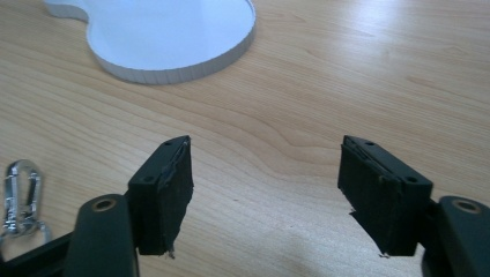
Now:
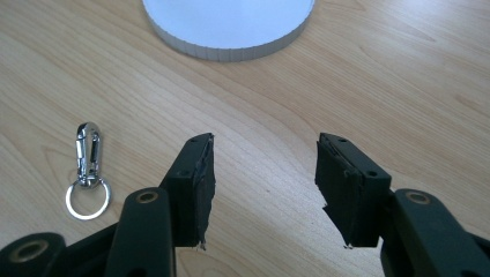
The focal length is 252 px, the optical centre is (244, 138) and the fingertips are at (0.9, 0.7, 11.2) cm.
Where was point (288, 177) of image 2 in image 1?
[256, 182]
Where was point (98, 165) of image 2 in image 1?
[36, 207]
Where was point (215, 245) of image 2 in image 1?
[180, 274]
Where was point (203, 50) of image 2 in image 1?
[152, 74]
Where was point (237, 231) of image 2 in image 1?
[205, 252]
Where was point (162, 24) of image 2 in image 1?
[107, 58]
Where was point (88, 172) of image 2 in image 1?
[20, 215]
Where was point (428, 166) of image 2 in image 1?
[406, 146]
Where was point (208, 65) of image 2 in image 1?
[159, 89]
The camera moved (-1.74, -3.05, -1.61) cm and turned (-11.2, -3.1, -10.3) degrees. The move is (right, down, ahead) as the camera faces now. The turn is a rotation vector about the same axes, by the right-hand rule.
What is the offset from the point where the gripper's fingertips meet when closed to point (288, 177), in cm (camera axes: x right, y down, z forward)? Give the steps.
Same point in image 1: (256, 182)
Lens distortion: small
With the camera's turn undone = (256, 182) rotated by (11.2, 3.1, 10.3) degrees = (266, 135)
Parallax in y = 135 − 177 = -42 px
Pixels from centre = 135 − 138 = -3 px
Depth = (focal length × move down − pixels from centre × move ahead) ÷ parallax = (252 × (-3.05) − (-3) × (-1.61)) ÷ (-42) = (-768.6 − 4.83) ÷ (-42) = -773.43 ÷ (-42) = 18.4 cm
Right of the camera = (x − centre x) × depth ÷ focal length = (288 − 244) × 18.4 ÷ 252 = 3.2 cm
Down from the camera = (y − centre y) × depth ÷ focal length = (177 − 138) × 18.4 ÷ 252 = 2.8 cm
Offset = (right, down, depth) − fingertips = (3.2, 2.8, 18.4) − (0.9, 0.7, 11.2) = (2.3, 2.1, 7.2) cm
If I closed now, would that point be between the fingertips? no
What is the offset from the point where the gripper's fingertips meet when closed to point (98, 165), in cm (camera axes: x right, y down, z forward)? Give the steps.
Same point in image 1: (36, 207)
Lens distortion: small
With the camera's turn undone = (36, 207) rotated by (11.2, 3.1, 10.3) degrees = (57, 120)
Parallax in y = 120 − 165 = -45 px
Pixels from centre = 120 − 138 = -18 px
Depth = (focal length × move down − pixels from centre × move ahead) ÷ parallax = (252 × (-3.05) − (-18) × (-1.61)) ÷ (-45) = (-768.6 − 28.98) ÷ (-45) = -797.58 ÷ (-45) = 17.7 cm
Right of the camera = (x − centre x) × depth ÷ focal length = (98 − 244) × 17.7 ÷ 252 = -10.3 cm
Down from the camera = (y − centre y) × depth ÷ focal length = (165 − 138) × 17.7 ÷ 252 = 1.9 cm
Offset = (right, down, depth) − fingertips = (-10.3, 1.9, 17.7) − (0.9, 0.7, 11.2) = (-11.2, 1.2, 6.5) cm
If I closed now, would that point be between the fingertips? no
